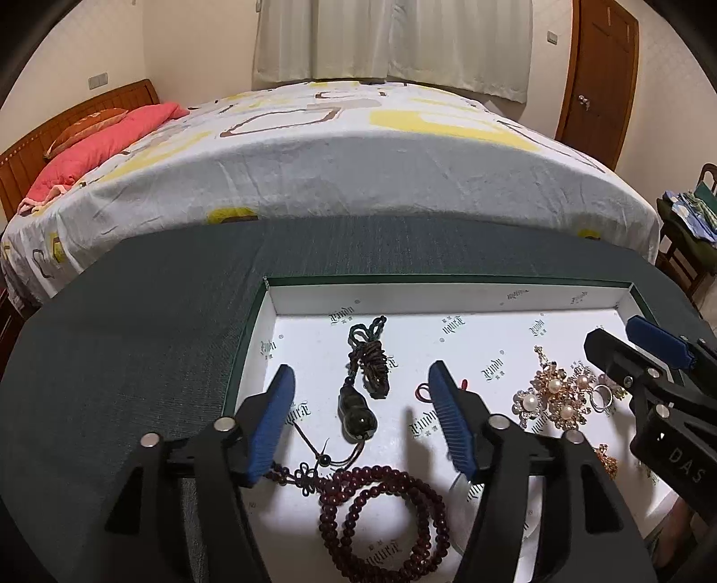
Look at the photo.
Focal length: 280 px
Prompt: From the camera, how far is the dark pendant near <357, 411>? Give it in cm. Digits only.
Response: 13.3

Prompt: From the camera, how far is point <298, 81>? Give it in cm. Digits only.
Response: 119.9

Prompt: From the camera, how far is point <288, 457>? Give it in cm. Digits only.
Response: 12.5

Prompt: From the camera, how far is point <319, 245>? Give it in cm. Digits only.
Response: 27.5

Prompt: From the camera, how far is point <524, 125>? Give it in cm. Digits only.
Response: 135.7

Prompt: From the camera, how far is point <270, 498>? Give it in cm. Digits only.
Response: 10.8

